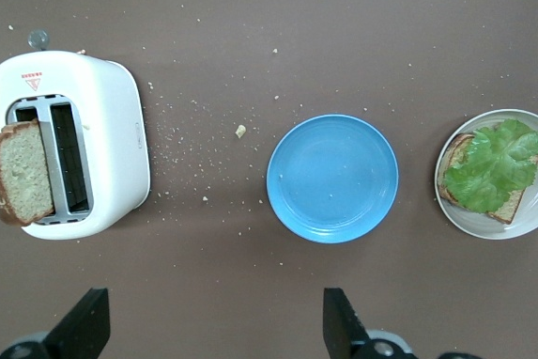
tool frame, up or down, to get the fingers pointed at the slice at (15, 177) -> For pointing at the slice at (15, 177), the required vertical shift in gripper coordinates is up.
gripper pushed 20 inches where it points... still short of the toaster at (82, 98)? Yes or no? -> No.
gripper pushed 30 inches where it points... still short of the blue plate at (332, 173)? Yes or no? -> No.
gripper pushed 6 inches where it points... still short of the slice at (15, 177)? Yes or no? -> Yes.
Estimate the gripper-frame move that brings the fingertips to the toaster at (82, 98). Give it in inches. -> Go 6.6 inches left, 4.2 inches up and 9.9 inches forward.
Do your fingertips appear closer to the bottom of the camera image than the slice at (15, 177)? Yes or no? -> Yes.
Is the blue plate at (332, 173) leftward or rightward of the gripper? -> Right, as far as I can tell.
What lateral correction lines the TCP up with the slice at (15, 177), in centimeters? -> 22.1 centimeters left or so.
